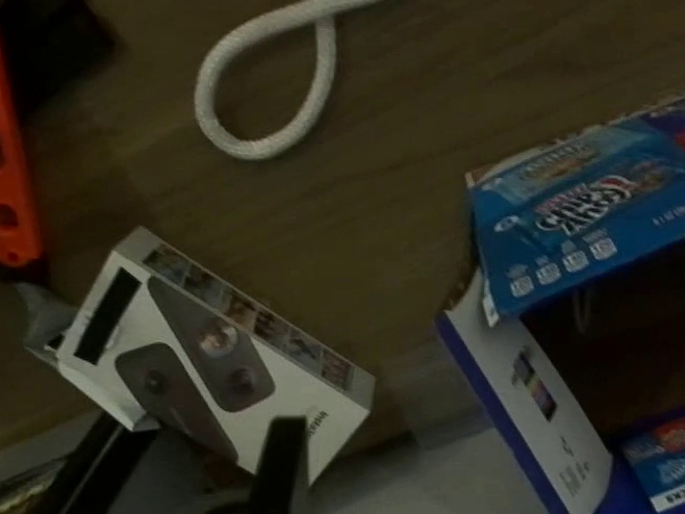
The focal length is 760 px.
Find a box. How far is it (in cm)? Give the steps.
Pixel: (180, 353)
Edges: (87, 296), (334, 455)
Apparent size = √((334 - 87)² + (455 - 296)²) = 294 px
True size ≈ 23.3 cm
Depth = focal length × true size / apparent size = 760 × 23.3 / 294 = 60.2 cm
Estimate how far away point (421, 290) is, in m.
0.624
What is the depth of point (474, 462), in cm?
63.4
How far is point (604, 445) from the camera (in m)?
0.465
